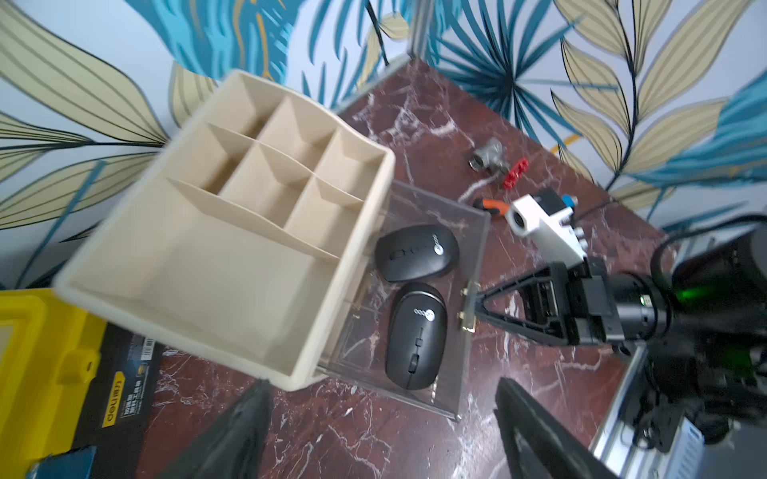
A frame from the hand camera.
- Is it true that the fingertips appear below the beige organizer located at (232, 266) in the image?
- Yes.
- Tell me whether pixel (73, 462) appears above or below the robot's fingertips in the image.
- In the image, pixel (73, 462) is below the robot's fingertips.
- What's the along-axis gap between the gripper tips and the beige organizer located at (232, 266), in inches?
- 5.2 in in the pointing direction.
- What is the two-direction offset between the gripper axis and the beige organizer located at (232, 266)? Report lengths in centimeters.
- Shift 12.9 cm to the left and 3.6 cm down.
